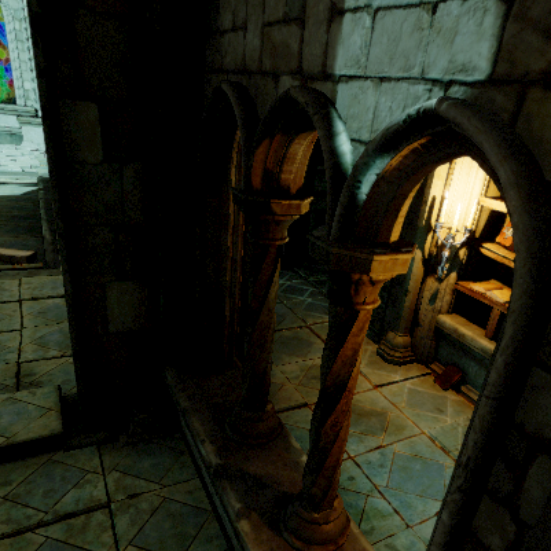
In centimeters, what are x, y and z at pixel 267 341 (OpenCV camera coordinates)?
(-4, 47, 306)

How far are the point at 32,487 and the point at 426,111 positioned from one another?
160 inches

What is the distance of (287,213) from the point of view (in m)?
2.64

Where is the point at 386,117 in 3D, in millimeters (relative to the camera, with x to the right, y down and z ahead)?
(436, -592, 1696)

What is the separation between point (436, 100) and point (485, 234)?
15.4 ft

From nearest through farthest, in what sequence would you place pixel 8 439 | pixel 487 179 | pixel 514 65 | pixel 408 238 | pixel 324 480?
pixel 514 65
pixel 324 480
pixel 8 439
pixel 487 179
pixel 408 238

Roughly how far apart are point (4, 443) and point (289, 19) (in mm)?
3948

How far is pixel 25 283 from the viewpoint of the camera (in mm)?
7367

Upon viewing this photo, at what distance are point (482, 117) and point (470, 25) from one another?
0.34m

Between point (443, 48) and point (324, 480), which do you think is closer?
point (443, 48)

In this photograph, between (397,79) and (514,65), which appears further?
(397,79)

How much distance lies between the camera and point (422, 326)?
5.82m

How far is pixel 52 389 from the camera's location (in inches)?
184

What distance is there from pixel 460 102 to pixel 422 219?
4347mm

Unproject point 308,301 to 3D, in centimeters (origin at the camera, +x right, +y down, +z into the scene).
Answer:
(64, 49, 774)

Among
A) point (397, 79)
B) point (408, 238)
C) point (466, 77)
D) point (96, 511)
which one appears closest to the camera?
point (466, 77)

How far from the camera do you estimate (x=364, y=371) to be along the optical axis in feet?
18.7

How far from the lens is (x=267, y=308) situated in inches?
117

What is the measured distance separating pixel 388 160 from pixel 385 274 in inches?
18.0

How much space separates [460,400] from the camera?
5272 millimetres

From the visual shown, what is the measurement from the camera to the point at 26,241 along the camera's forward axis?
9.58 meters

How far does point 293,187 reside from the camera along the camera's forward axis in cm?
272

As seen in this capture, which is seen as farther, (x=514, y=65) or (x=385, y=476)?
(x=385, y=476)
